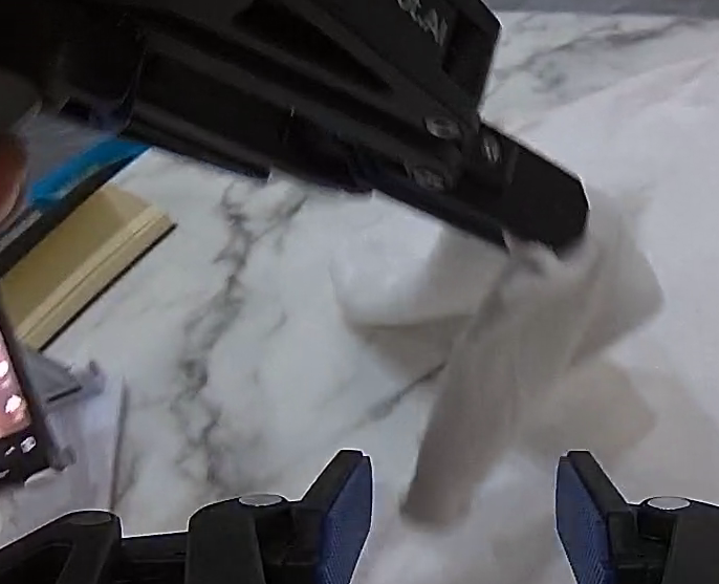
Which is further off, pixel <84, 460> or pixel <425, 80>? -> Pixel <84, 460>.
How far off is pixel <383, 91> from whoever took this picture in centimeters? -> 10.6cm.
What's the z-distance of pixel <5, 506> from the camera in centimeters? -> 34.3cm.
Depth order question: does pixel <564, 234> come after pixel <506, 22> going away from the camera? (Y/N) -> N.
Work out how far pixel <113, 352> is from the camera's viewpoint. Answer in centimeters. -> 41.5cm.
